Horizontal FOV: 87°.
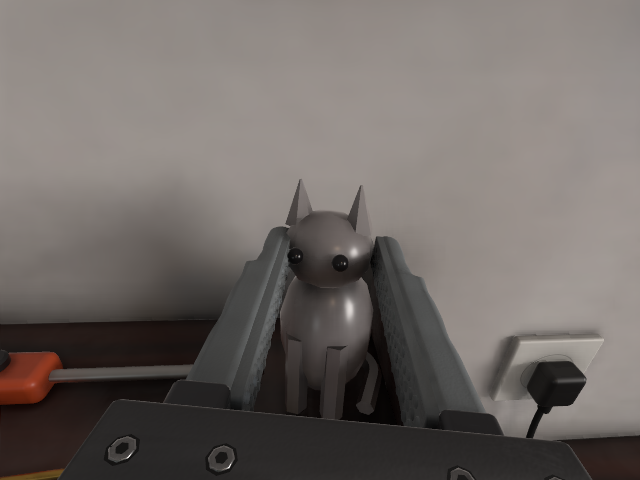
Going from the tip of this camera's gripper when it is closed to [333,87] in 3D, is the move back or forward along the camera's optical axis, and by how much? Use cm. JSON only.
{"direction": "forward", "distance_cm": 2.6}

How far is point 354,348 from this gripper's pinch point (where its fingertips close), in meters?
0.052

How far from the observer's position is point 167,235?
23.3 centimetres

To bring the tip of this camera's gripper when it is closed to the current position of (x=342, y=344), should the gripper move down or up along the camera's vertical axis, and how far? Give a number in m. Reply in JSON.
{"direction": "down", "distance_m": 0.047}

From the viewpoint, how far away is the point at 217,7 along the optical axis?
0.172m

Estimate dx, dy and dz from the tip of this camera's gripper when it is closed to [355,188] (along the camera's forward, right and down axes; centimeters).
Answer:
(5.8, 1.7, -3.8)

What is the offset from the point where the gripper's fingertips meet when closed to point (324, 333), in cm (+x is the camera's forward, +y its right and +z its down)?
(-0.7, -0.4, 4.1)

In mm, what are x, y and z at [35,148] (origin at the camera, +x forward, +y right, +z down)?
(199, -168, -54)

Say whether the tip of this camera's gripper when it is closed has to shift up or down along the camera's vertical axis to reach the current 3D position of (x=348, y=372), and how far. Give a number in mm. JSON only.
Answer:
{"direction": "down", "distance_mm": 66}

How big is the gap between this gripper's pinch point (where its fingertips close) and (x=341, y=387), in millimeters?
72

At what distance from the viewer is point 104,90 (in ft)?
0.612

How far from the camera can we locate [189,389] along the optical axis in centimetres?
7.1

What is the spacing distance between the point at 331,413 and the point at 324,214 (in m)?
0.104

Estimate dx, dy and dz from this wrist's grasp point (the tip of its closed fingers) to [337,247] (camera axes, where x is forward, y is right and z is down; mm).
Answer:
(-25, 1, 0)

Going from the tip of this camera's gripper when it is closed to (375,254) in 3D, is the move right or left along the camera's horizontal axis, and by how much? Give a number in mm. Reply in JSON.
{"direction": "right", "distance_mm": 20}

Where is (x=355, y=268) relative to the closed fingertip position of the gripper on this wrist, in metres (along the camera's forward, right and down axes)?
(-0.020, 0.009, 0.009)

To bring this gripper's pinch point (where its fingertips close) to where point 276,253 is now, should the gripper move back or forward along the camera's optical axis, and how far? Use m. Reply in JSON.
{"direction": "back", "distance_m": 0.031}

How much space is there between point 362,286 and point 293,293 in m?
0.036

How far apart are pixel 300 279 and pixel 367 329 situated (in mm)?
45

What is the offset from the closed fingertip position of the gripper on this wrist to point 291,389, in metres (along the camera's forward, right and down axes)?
(0.008, -0.021, 0.075)
